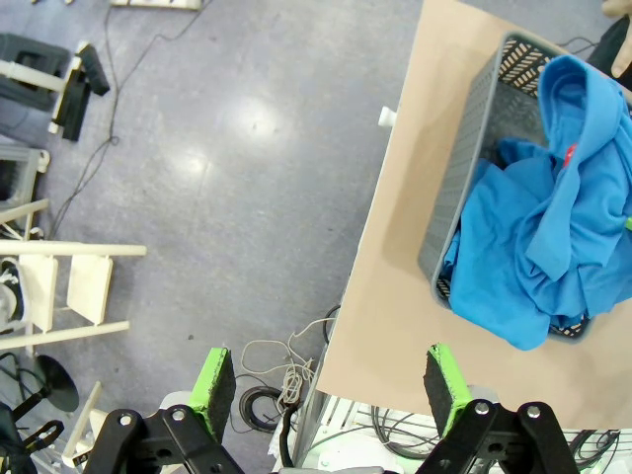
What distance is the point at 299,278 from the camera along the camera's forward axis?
1351 mm

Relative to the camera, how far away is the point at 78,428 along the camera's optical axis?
3.564 feet

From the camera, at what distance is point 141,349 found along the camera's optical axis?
144.9 centimetres

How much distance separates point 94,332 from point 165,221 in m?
0.57

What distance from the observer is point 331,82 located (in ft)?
4.11

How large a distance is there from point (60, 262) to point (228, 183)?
101.8cm

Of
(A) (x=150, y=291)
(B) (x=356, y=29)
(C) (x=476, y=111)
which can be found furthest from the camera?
(A) (x=150, y=291)

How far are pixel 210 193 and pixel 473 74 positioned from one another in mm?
1115

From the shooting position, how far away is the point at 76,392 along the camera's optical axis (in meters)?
1.48

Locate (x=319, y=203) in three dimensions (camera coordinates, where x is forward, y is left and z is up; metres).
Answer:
(1.312, -0.009, 0.126)

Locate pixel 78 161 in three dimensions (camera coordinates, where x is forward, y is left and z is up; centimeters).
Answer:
(137.6, 110.5, 35.6)

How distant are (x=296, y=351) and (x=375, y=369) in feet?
3.15

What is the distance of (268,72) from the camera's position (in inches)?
49.86

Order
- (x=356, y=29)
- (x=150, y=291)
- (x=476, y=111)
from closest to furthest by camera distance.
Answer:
(x=476, y=111) → (x=356, y=29) → (x=150, y=291)

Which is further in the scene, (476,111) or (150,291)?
(150,291)

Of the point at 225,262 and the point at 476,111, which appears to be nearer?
the point at 476,111

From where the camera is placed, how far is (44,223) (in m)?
1.43

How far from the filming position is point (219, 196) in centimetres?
133.9

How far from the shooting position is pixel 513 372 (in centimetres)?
46.5

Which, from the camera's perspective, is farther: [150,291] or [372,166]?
[150,291]

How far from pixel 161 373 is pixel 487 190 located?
1.58 m

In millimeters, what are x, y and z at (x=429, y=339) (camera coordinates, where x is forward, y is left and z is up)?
(468, -155, -140)

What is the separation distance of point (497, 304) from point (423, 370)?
21.1cm
